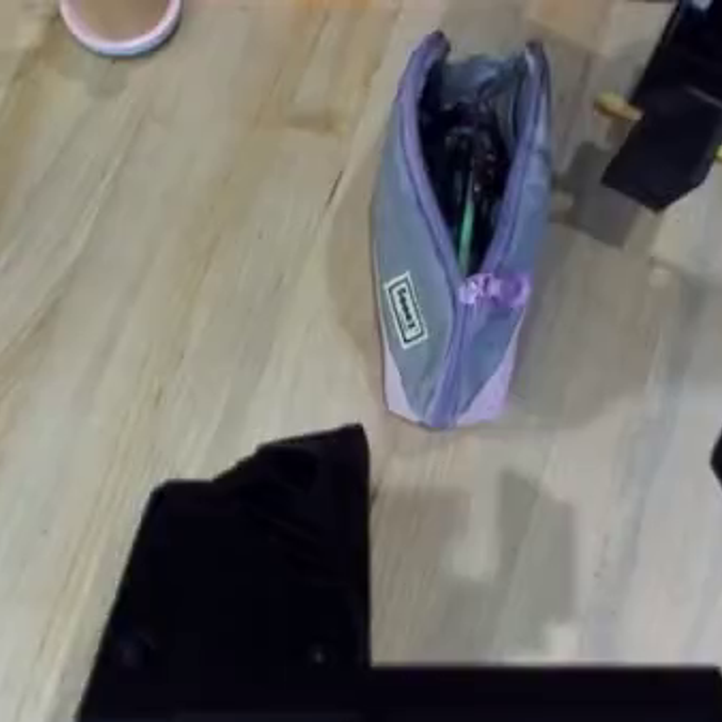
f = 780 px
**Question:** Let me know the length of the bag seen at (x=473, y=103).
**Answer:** Roughly 0.225 metres

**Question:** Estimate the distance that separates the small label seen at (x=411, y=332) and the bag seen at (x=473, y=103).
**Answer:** Roughly 0.160 metres

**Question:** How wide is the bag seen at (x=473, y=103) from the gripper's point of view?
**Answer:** Roughly 0.094 metres

